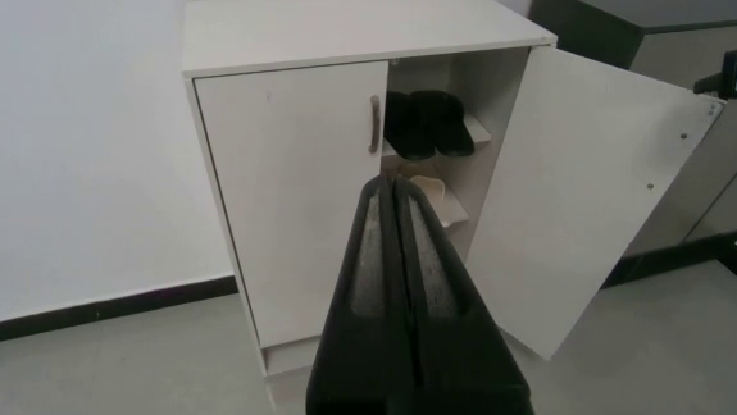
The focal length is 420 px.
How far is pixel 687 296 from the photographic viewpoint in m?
1.199

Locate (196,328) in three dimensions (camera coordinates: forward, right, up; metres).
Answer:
(1.026, -0.422, -0.296)

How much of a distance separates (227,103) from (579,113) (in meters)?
0.477

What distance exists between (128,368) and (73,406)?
0.120 meters

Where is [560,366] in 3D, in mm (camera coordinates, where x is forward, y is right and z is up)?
(1032, 461, -384)

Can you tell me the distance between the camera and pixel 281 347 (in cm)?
96.9

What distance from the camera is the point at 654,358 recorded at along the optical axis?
1.067 meters

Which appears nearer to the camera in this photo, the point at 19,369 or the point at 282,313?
the point at 282,313

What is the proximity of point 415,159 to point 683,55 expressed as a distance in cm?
44.6

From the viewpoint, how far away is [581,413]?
95.2cm

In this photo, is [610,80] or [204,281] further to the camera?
[204,281]

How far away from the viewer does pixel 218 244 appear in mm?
975

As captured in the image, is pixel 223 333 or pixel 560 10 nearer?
pixel 560 10

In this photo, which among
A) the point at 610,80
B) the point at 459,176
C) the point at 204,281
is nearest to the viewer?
the point at 610,80

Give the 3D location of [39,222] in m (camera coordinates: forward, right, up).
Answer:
(0.808, -0.645, -0.029)

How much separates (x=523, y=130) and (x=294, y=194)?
36.3 centimetres

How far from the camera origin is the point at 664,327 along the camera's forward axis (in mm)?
1127

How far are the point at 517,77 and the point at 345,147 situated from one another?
11.20 inches

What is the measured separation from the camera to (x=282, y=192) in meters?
0.592

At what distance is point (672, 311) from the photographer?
3.822ft

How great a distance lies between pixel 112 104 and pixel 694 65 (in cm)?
96.3

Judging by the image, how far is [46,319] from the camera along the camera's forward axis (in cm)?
96.7

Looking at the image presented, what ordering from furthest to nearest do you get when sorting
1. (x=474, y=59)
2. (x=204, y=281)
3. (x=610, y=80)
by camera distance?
1. (x=204, y=281)
2. (x=474, y=59)
3. (x=610, y=80)
